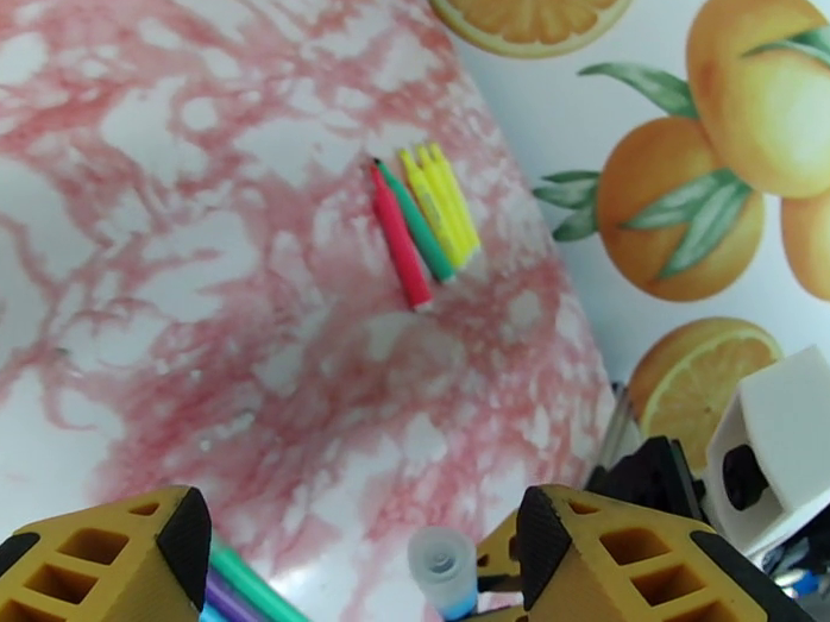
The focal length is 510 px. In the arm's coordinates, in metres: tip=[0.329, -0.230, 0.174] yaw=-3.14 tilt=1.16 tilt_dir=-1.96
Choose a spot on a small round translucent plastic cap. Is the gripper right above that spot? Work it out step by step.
Small round translucent plastic cap: at (441, 555)
Spot straight below the gripper: (131, 504)
Gap right in the image ~ 0.025 m
Gap up in the image ~ -0.010 m
Image right, in the arm's axes = (cos(yaw), sin(yaw)) = (cos(-3.14), sin(-3.14)) = (-1.000, -0.002)
Image up, in the arm's axes = (-sin(yaw), cos(yaw)) = (0.002, -1.000)
Move = gap right * image right + gap up * image up = 0.025 * (-1.000, -0.002) + (-0.010) * (0.002, -1.000) = (-0.025, 0.010) m
New position = tip + move = (0.329, -0.230) + (-0.025, 0.010) = (0.304, -0.220) m
Length of the move = sqrt((-0.025)**2 + 0.010**2) = 0.027 m
Lined up (within 0.02 m)? 0.027 >= 0.02, so no
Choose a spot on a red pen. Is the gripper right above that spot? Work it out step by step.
Red pen: at (389, 213)
Spot straight below the gripper: (131, 504)
Gap right in the image ~ 0.160 m
Gap up in the image ~ 0.234 m
Image right, in the arm's axes = (cos(yaw), sin(yaw)) = (cos(-3.14), sin(-3.14)) = (-1.000, -0.002)
Image up, in the arm's axes = (-sin(yaw), cos(yaw)) = (0.002, -1.000)
Move = gap right * image right + gap up * image up = 0.160 * (-1.000, -0.002) + 0.234 * (0.002, -1.000) = (-0.160, -0.234) m
New position = tip + move = (0.329, -0.230) + (-0.160, -0.234) = (0.169, -0.464) m
Length of the move = sqrt((-0.160)**2 + (-0.234)**2) = 0.283 m
Lined up (within 0.02 m)? 0.283 >= 0.02, so no
